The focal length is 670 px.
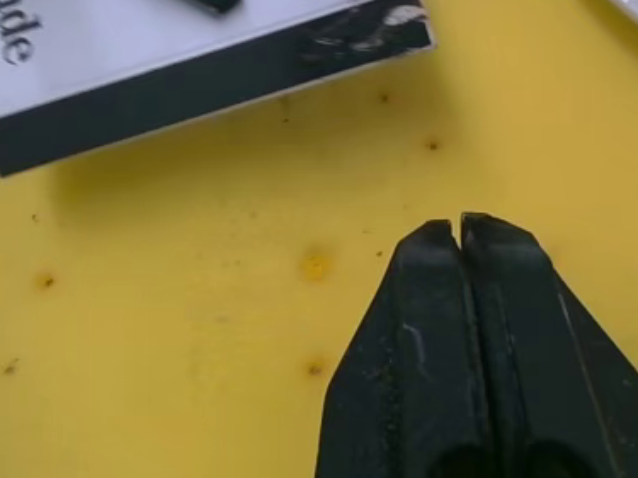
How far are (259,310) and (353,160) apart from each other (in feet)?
0.116

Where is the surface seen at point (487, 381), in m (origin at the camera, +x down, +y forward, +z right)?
(0.014, 0.066, 0.017)

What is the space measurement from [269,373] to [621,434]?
7.4 centimetres

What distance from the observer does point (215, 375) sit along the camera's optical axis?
126 mm

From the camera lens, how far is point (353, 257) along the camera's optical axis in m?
0.130

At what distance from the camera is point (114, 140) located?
0.405 feet

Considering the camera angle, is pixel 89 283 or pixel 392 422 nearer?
pixel 392 422

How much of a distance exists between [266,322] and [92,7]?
6.6 centimetres

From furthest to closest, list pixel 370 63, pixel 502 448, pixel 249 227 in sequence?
pixel 249 227
pixel 370 63
pixel 502 448

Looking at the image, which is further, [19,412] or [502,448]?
[19,412]

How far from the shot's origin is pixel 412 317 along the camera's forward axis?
7.1 cm

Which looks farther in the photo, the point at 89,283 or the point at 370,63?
the point at 89,283

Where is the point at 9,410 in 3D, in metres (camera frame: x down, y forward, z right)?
(0.031, 0.130, -0.055)

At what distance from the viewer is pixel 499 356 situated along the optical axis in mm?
67

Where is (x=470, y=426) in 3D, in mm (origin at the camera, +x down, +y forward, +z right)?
(17, 61, 14)

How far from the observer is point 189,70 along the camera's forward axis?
11.9cm

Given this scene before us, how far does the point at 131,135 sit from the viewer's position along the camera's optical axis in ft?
0.403

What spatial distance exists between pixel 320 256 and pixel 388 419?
2.72 inches

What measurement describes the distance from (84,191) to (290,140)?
0.044 m

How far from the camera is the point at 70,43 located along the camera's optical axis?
0.122 metres

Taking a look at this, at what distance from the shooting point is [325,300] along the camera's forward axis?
128 mm

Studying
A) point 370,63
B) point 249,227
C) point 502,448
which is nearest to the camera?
point 502,448

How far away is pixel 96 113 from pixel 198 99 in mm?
18
